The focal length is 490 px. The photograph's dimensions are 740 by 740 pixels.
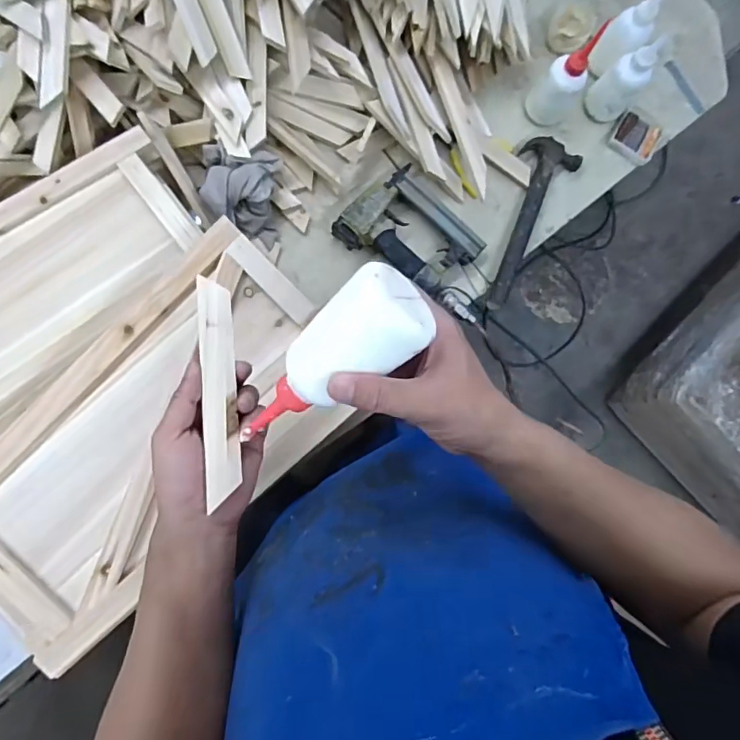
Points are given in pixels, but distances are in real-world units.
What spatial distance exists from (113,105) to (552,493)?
663 mm

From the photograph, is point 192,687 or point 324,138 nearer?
point 192,687

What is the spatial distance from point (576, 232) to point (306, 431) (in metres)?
1.24

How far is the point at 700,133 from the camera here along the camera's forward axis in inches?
60.00

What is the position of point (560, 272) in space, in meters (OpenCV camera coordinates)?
(0.567, -0.290, 1.474)

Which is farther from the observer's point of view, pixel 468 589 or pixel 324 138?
pixel 324 138

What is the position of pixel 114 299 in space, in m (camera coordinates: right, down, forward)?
(-0.315, -0.087, 0.610)

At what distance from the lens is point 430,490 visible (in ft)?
1.35

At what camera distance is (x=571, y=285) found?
58.26 inches

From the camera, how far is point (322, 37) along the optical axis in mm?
672

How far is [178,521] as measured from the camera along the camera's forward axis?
0.38 m

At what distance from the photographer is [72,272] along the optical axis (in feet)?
2.01

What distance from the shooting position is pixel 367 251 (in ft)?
2.40

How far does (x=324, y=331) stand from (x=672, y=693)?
1.078 ft

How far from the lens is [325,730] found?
247mm

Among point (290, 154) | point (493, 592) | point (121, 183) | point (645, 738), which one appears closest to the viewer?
point (645, 738)

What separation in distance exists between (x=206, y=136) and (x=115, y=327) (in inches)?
12.30

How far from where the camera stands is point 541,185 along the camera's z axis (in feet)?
2.47

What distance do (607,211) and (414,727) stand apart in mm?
1575

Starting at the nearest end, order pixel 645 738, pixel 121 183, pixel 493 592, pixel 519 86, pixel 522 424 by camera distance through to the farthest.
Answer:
1. pixel 645 738
2. pixel 493 592
3. pixel 522 424
4. pixel 121 183
5. pixel 519 86

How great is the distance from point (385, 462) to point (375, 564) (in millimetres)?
137

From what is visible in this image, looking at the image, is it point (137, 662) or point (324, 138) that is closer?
point (137, 662)

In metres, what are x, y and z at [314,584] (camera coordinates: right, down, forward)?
(-0.037, 0.146, 0.335)
